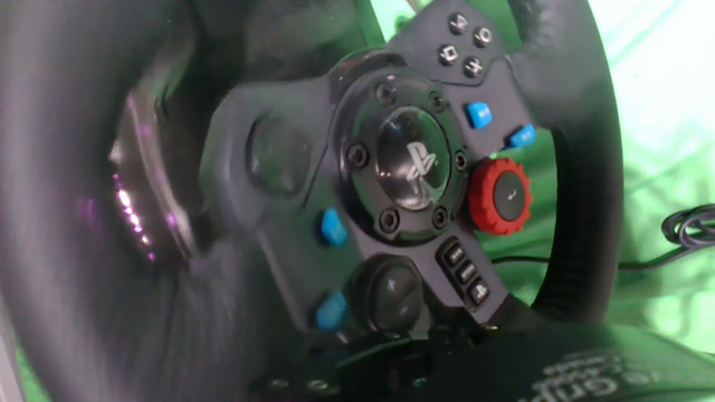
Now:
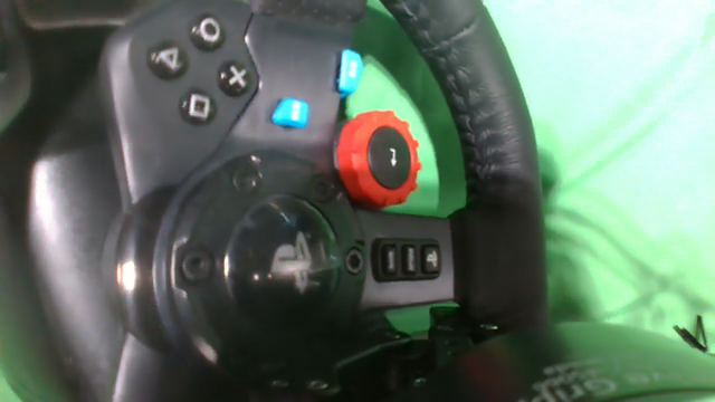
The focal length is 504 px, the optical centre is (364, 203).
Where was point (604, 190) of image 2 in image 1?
[652, 59]
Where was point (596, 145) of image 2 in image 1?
[640, 17]
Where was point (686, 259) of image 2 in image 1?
out of view
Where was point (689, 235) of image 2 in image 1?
out of view
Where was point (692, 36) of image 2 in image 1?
out of view
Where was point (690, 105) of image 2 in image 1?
out of view
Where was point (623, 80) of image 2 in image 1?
out of view
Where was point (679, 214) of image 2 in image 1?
out of view
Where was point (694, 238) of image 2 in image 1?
out of view
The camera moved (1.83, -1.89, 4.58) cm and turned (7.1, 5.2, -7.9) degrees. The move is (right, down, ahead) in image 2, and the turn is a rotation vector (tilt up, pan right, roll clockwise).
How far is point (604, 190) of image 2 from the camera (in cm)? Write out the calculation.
Match in image 1: (652, 59)
Lens distortion: small
With the camera's turn undone = (652, 59) rotated by (-7.1, -5.2, 7.9) degrees = (600, 164)
Parallax in y = 164 - 190 = -26 px
Pixels from centre = 164 - 203 = -39 px
Depth = (focal length * move down - pixels from centre * move ahead) / parallax = (504 * (-1.89) - (-39) * 4.58) / (-26) = (-952.56 - (-178.62)) / (-26) = -773.94 / (-26) = 29.8 cm
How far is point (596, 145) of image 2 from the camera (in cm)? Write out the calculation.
Match in image 1: (640, 17)
Lens distortion: small
With the camera's turn undone = (640, 17) rotated by (-7.1, -5.2, 7.9) degrees = (593, 125)
Parallax in y = 125 - 145 = -20 px
Pixels from centre = 125 - 203 = -78 px
Depth = (focal length * move down - pixels from centre * move ahead) / parallax = (504 * (-1.89) - (-78) * 4.58) / (-20) = (-952.56 - (-357.24)) / (-20) = -595.32 / (-20) = 29.8 cm
